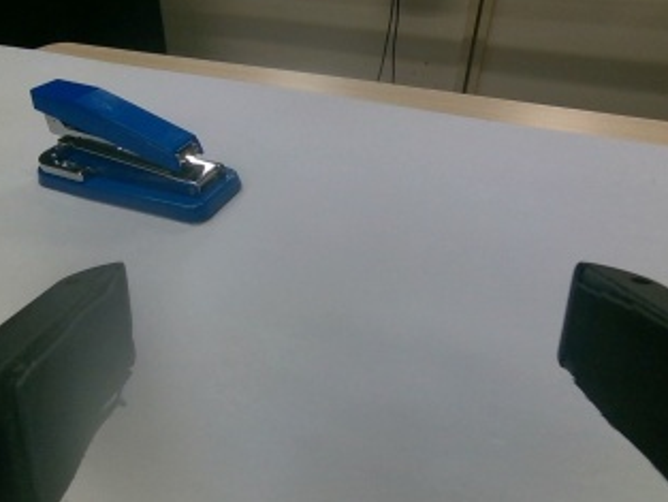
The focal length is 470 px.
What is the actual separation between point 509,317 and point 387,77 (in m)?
1.377

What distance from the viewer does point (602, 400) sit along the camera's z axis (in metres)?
0.087

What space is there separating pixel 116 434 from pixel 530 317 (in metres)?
0.175

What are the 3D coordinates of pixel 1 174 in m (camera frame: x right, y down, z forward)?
(-0.229, -0.053, 0.301)

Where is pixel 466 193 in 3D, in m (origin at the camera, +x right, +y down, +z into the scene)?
(0.079, -0.035, 0.285)

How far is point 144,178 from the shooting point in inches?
10.57

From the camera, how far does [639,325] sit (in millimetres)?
79

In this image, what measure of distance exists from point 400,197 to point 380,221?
0.027 metres

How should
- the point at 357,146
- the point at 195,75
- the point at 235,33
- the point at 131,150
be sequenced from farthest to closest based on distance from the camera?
the point at 235,33
the point at 195,75
the point at 357,146
the point at 131,150

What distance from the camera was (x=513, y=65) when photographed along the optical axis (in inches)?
53.32

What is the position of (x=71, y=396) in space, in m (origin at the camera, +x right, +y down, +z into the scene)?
(-0.039, 0.022, 0.066)

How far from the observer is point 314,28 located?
1.438 m

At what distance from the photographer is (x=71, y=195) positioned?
28.1 centimetres

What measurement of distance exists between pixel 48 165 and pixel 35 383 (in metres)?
0.272

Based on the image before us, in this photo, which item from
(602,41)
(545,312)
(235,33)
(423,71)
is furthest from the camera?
(235,33)

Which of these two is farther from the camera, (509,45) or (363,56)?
(363,56)

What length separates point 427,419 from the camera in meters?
0.170

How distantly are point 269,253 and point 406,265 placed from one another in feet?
0.229

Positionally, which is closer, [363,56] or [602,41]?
[602,41]

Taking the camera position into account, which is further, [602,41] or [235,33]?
[235,33]

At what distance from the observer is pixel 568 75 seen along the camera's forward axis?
4.339 feet

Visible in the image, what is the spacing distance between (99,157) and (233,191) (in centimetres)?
8.6

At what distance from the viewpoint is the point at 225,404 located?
0.173 meters
